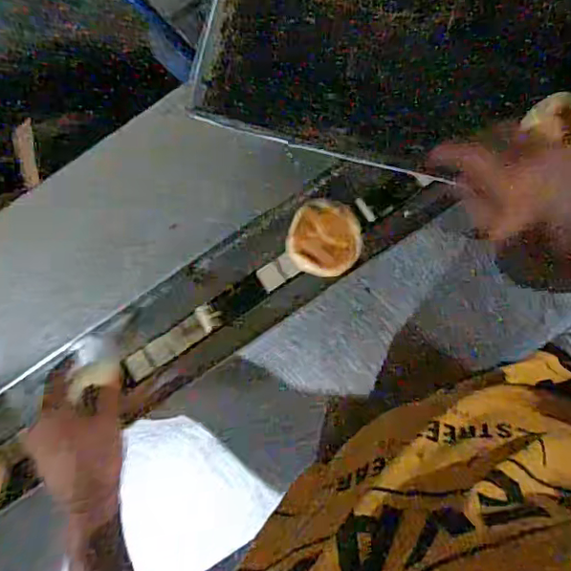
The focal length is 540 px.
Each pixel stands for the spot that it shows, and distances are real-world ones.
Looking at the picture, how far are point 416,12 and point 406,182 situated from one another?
17.8 centimetres

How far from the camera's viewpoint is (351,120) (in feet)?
1.784

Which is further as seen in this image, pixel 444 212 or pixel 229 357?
pixel 229 357

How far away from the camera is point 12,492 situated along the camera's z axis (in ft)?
2.192

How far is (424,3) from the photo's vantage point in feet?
1.680

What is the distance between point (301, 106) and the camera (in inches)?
21.35

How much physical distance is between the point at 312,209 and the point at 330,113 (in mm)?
104

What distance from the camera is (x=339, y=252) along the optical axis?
576mm

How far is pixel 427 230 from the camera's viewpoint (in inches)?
21.68

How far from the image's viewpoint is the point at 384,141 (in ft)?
1.783

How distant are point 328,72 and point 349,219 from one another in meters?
0.156

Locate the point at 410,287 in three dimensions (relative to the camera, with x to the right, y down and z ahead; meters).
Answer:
(0.131, 0.003, 0.559)

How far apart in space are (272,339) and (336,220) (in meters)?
0.145

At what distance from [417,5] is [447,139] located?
0.473 feet

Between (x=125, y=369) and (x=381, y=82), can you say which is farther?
(x=125, y=369)

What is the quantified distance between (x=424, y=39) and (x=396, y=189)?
0.160m

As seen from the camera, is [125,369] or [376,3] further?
[125,369]

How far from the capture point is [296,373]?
59.2cm

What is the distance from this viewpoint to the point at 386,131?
1.777 feet

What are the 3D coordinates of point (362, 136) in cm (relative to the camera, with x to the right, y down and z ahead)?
(7.9, -15.6, 54.5)

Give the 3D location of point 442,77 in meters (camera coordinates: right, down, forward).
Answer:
(0.161, -0.214, 0.520)
